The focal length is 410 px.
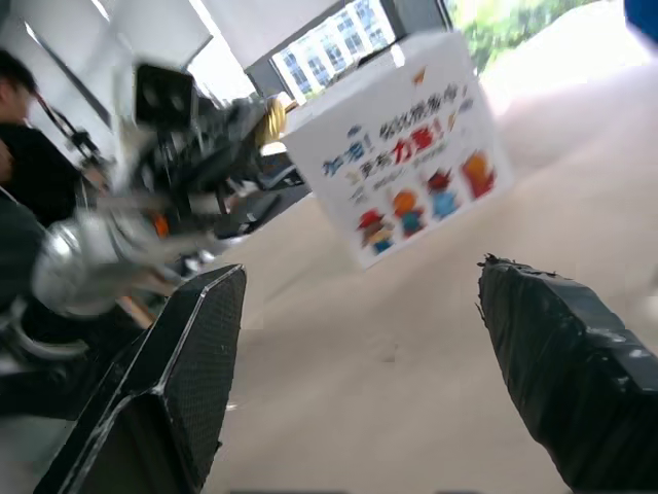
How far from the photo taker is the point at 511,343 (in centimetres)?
8.7

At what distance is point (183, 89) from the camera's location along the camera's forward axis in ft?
0.803

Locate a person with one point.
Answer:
(15, 114)

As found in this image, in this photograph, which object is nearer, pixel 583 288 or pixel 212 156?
pixel 583 288

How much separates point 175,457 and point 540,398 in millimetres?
65

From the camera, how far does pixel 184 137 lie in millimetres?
247

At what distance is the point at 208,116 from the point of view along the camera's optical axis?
0.256m

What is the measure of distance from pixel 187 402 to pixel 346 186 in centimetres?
29.8

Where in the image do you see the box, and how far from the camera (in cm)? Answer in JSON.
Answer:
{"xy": [411, 144], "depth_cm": 34.1}

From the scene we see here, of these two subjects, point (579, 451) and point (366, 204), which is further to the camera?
point (366, 204)

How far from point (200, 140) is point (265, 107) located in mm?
43

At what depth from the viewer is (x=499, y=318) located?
0.093 meters

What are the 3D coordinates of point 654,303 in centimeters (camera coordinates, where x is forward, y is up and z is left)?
(20.9, -2.9, -17.3)

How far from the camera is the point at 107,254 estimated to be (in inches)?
11.41

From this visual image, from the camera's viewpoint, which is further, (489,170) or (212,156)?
(489,170)

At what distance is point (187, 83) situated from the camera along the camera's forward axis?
245 mm

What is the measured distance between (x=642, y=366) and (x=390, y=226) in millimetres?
316

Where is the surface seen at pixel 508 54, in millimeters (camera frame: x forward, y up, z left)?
(688, 331, -318)

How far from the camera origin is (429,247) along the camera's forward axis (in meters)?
0.361
